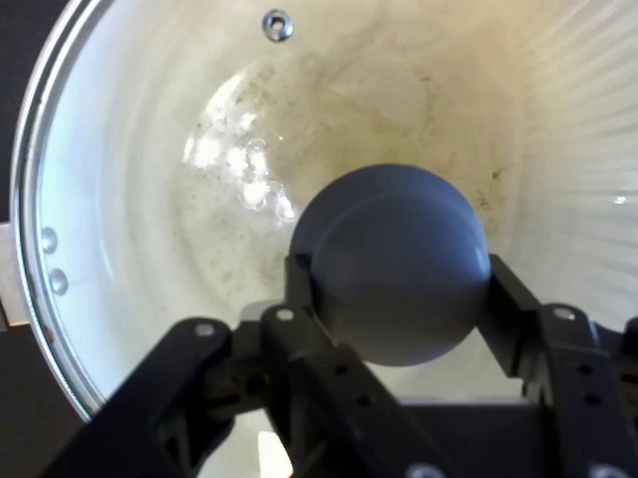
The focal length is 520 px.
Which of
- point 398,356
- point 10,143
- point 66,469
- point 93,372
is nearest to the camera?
point 66,469

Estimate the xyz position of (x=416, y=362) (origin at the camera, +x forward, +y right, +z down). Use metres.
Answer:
(0.154, 0.028, 0.036)

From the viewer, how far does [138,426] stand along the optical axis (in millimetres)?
86

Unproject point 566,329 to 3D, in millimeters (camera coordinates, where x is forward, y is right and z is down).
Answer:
(122, 56, 21)

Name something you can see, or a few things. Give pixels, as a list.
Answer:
- metal-rimmed clear lid (389,217)

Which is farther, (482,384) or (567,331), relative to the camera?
(482,384)

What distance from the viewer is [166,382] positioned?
9.7 centimetres

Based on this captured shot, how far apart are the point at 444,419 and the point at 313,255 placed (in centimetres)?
7.3

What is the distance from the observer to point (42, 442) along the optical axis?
0.292 m

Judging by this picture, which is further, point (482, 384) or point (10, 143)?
point (10, 143)

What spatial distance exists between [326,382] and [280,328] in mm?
28

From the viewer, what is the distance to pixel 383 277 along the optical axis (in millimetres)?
149

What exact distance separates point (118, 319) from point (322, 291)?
104 millimetres

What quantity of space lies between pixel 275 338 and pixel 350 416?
0.114 ft

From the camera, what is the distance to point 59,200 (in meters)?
0.192

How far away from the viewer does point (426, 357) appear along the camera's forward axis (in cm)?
15.3

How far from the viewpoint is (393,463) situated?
0.236ft

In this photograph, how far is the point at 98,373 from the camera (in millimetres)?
205
